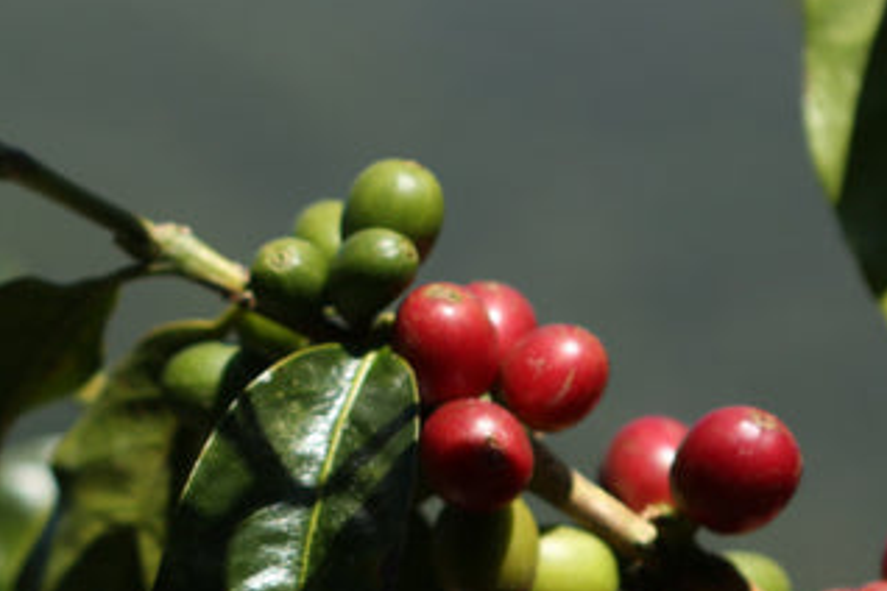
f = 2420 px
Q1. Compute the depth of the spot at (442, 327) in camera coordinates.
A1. Around 0.271m.

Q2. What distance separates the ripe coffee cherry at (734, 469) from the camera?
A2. 0.282m or so.

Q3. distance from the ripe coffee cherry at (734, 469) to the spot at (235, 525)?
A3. 0.059m or so.

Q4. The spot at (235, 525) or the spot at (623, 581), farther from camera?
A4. Farther: the spot at (623, 581)

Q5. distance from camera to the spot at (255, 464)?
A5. It's about 0.265m away.

